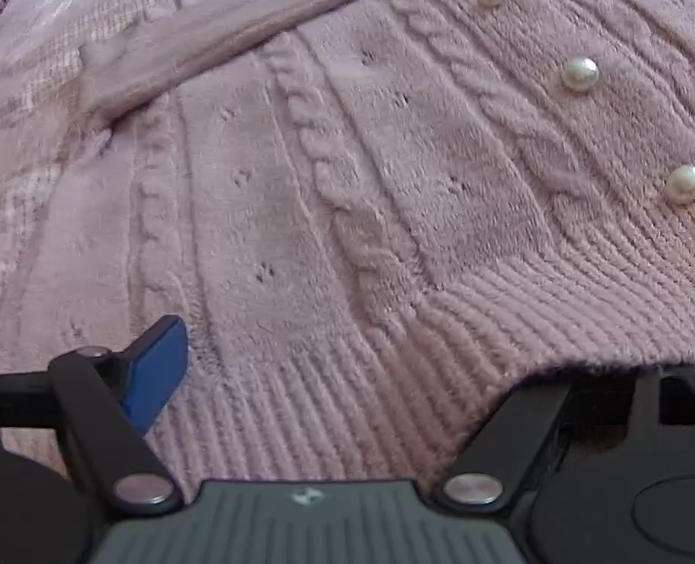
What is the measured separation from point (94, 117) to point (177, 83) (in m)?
0.05

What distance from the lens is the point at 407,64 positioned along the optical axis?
22.5cm

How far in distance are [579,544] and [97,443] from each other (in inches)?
2.52

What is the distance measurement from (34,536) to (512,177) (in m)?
0.16

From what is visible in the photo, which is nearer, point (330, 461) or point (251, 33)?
point (330, 461)

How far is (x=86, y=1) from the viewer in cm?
66.7

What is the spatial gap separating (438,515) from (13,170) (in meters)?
0.34

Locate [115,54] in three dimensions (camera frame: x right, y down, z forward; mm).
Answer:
(-162, -155, 346)

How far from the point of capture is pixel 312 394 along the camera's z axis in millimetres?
143

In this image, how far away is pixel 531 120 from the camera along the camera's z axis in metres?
0.18

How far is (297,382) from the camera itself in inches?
5.78

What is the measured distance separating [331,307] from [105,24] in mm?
474

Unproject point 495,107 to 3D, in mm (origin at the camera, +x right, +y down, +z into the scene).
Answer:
(53, -61, 189)

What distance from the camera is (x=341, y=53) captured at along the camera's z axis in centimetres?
25.0

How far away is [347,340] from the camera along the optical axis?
0.494ft

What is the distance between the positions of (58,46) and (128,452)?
0.58 meters

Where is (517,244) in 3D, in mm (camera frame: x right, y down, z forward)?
(48, -10, 155)

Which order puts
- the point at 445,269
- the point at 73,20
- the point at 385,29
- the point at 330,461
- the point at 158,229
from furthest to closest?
the point at 73,20, the point at 385,29, the point at 158,229, the point at 445,269, the point at 330,461

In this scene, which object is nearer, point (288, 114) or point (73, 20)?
point (288, 114)

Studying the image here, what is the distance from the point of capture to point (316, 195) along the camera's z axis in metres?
0.19

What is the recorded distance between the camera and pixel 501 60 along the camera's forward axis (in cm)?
20.4

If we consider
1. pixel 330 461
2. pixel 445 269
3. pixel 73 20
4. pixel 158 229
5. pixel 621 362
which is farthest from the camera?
pixel 73 20

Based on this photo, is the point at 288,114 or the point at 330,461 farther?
the point at 288,114
